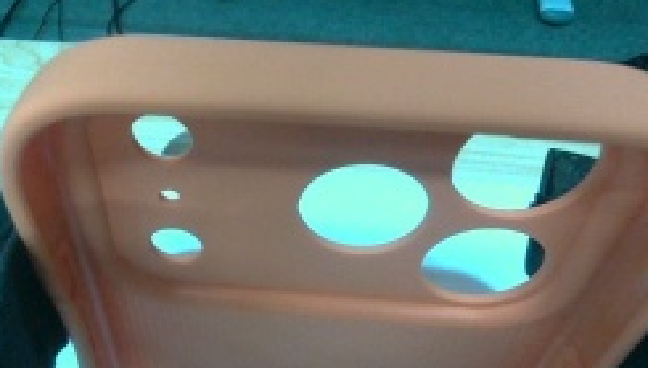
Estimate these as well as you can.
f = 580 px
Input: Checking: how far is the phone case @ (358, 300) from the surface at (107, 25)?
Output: Approximately 134.7 cm
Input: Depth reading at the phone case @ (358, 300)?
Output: Approximately 8.2 cm
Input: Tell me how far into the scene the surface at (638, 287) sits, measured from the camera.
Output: Approximately 7.3 cm
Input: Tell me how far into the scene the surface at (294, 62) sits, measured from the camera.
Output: Approximately 5.8 cm
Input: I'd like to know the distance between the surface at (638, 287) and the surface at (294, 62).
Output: Approximately 4.9 cm
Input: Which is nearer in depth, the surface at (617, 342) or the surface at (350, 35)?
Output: The surface at (617, 342)
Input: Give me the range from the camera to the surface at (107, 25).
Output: Approximately 126.8 cm
